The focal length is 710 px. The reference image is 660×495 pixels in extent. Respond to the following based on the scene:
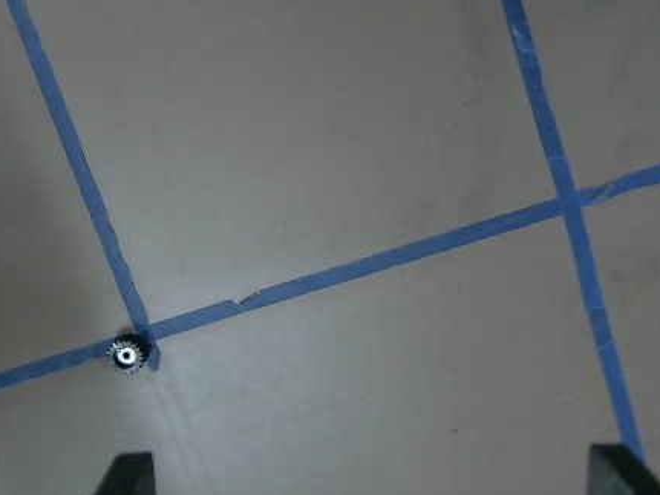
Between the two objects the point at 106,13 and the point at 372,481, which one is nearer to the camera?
the point at 106,13

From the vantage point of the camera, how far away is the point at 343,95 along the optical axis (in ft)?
1.23

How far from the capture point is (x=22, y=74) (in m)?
0.38

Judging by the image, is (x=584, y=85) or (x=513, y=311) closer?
(x=584, y=85)

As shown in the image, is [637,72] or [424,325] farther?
[424,325]

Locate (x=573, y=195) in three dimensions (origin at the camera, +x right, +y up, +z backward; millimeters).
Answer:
(131, 28, -385)

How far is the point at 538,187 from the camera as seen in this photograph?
1.262ft

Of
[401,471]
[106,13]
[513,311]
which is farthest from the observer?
[401,471]

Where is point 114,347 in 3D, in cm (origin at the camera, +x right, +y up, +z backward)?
(-12.3, -5.6, -40.6)

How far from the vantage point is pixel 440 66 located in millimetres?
369

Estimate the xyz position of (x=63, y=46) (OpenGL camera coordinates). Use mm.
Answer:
(-142, 107, -371)

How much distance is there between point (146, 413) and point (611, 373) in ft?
0.88

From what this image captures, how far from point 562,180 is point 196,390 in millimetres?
238

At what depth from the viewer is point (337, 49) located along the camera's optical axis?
0.37 meters

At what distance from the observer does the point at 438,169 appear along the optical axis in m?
0.38

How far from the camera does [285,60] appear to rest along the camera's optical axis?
371 millimetres

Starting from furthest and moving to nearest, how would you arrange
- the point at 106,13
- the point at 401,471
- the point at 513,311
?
1. the point at 401,471
2. the point at 513,311
3. the point at 106,13

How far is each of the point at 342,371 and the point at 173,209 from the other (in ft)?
0.44

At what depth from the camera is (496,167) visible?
382 mm

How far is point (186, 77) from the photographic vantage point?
374mm

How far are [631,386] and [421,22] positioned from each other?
236mm

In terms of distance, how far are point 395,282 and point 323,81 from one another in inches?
4.62

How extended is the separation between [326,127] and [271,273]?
8.7 cm
